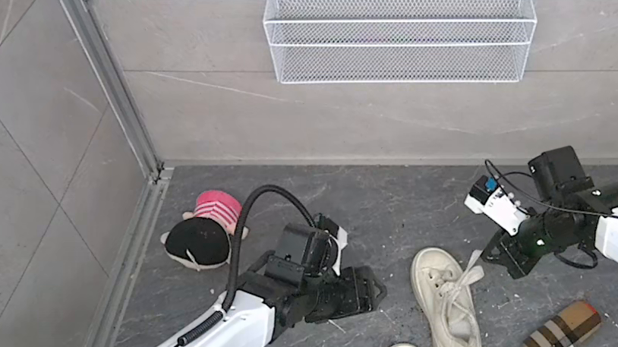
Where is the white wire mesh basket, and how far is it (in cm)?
(307, 42), 95.6 cm
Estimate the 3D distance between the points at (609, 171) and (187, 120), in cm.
92.6
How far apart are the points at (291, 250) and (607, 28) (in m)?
0.73
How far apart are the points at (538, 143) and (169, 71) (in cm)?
78.9
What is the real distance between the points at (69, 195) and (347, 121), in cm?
54.4
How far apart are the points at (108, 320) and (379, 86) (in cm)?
68.2
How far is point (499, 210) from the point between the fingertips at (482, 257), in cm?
11.2
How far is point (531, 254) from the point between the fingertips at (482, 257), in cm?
11.3
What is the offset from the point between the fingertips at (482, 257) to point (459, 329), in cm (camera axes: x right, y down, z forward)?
-3.3, 12.3, 2.9
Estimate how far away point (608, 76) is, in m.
1.10
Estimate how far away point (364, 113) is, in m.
1.17
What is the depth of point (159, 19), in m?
1.00
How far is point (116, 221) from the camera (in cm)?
114.6
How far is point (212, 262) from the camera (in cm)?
101.0
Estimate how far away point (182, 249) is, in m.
0.99
